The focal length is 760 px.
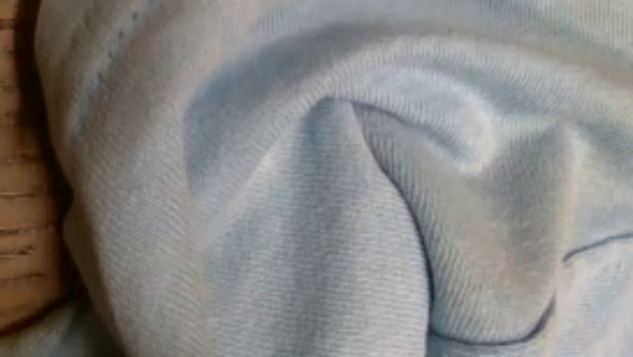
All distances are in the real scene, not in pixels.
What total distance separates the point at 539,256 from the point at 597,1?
0.05m

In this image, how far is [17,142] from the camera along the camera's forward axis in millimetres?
100

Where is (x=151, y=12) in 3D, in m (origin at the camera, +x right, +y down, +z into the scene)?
(-0.023, -0.023, 0.102)

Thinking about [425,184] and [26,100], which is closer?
[26,100]

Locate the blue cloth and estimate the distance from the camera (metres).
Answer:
[416,154], 0.131 metres

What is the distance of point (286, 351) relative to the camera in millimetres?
122

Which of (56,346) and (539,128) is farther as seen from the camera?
(539,128)

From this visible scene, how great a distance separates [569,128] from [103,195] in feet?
0.29

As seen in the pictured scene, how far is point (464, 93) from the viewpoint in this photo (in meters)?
0.14

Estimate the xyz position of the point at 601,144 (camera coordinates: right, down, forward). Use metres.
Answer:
(0.052, -0.006, 0.151)

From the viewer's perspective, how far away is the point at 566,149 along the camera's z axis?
0.14 metres

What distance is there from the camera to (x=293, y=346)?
0.12 meters

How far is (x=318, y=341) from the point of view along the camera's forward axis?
123mm

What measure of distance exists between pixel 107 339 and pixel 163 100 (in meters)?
0.04

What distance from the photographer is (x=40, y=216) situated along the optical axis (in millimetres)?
103

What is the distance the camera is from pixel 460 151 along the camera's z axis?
0.450 ft

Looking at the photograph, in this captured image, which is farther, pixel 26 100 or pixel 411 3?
pixel 411 3
